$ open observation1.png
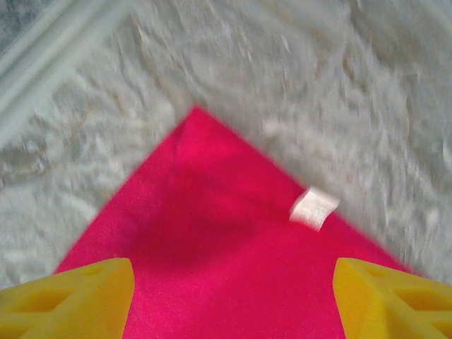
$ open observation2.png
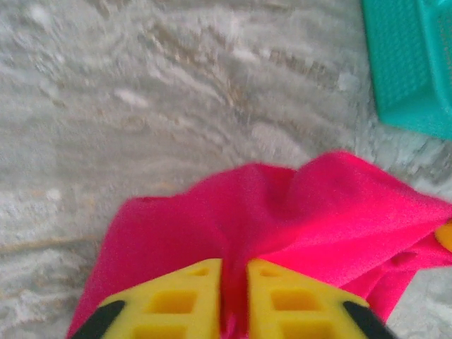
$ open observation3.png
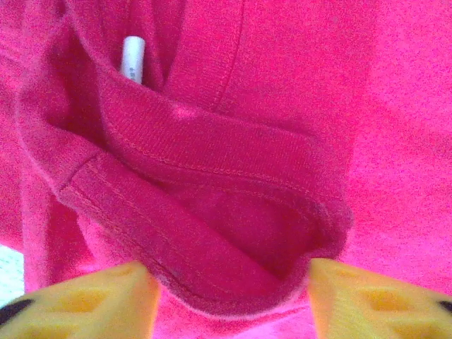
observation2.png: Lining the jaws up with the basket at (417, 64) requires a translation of 237 mm to the right and 43 mm up.
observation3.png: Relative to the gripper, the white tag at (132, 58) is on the left.
